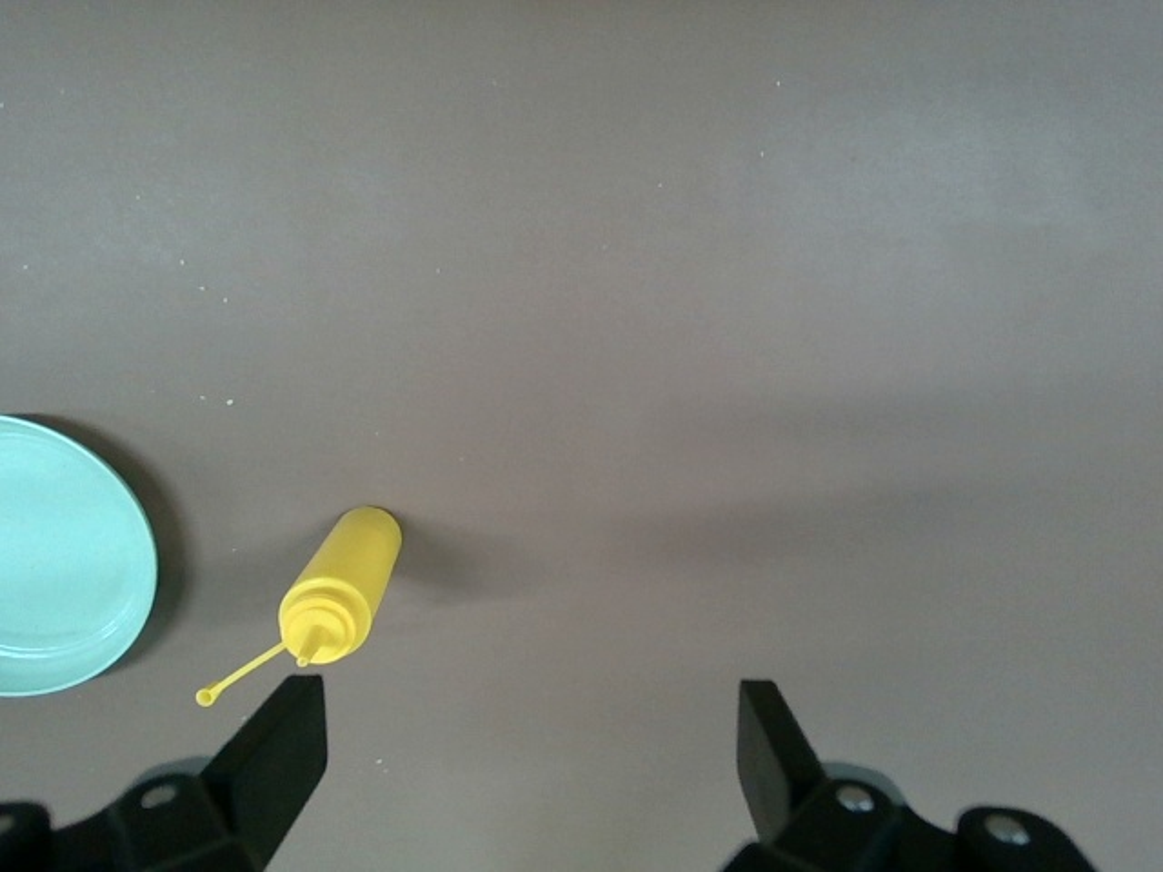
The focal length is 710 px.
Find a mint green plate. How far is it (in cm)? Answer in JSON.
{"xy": [79, 558], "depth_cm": 48.8}
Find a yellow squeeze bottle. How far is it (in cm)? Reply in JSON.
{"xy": [329, 607], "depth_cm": 36.3}
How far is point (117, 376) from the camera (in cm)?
47.2
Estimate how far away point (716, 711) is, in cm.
55.9
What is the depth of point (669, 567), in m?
0.530
